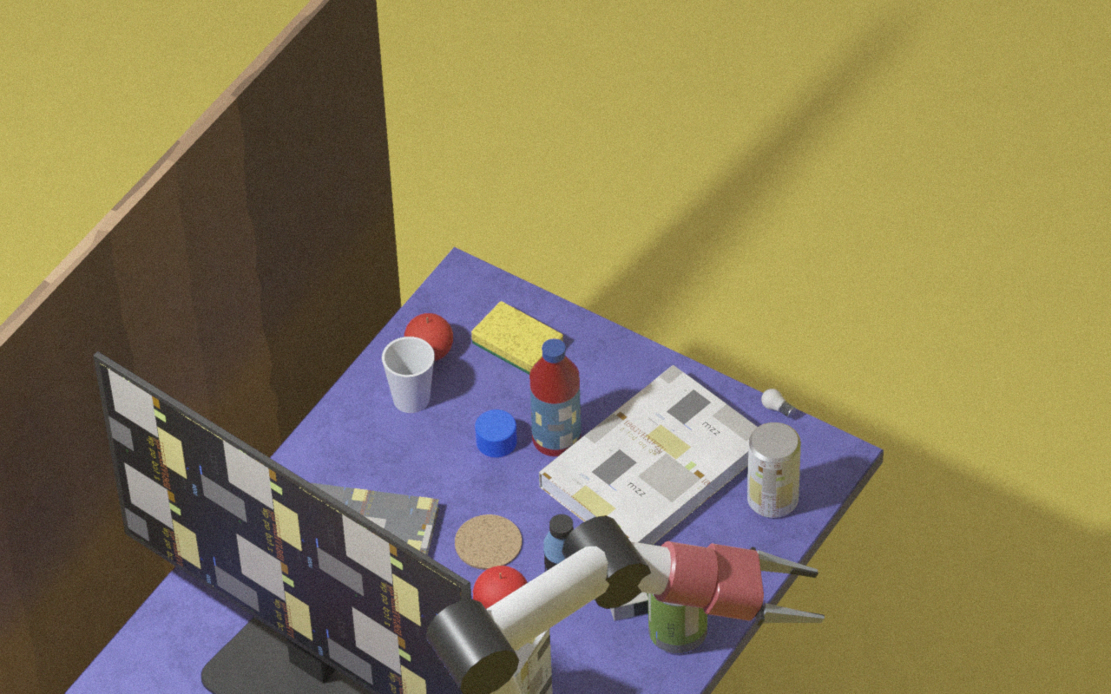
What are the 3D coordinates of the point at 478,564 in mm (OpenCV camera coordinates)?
(-98, 277, 4889)

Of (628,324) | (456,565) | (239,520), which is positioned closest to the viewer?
(239,520)

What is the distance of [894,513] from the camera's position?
18.664 feet

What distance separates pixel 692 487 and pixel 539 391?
0.232m

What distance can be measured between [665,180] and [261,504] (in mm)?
1740

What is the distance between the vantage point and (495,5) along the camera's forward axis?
6.392 m

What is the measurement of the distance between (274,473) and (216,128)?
0.513m

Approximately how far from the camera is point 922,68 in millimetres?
6277

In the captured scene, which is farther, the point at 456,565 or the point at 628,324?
the point at 628,324

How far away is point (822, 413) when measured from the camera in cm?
581.5

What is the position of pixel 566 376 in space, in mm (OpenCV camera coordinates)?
(14, 38, 4902)

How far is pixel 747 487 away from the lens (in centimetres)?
492.7

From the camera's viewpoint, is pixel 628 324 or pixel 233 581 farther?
pixel 628 324

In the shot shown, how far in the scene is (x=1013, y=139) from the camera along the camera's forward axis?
20.244 feet

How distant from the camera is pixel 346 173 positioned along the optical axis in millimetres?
5113

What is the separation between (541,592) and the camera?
171.69 inches

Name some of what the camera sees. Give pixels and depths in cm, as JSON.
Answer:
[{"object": "bulb", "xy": [777, 402], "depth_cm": 502.6}, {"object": "can", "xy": [773, 469], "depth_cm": 484.9}]

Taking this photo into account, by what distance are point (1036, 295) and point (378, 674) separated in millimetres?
1708
